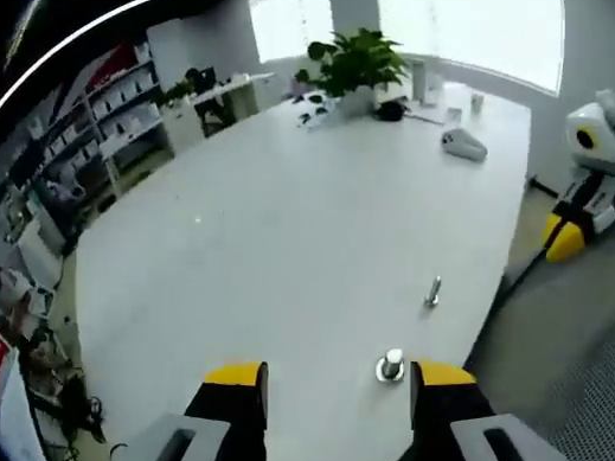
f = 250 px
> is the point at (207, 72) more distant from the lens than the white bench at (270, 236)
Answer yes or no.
yes
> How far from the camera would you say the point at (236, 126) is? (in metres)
1.099 metres
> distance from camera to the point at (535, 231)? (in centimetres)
139.3 centimetres
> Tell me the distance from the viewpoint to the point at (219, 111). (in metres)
3.216 metres
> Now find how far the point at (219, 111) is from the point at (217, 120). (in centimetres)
14.9 centimetres
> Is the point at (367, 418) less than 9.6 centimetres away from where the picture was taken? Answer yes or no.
no
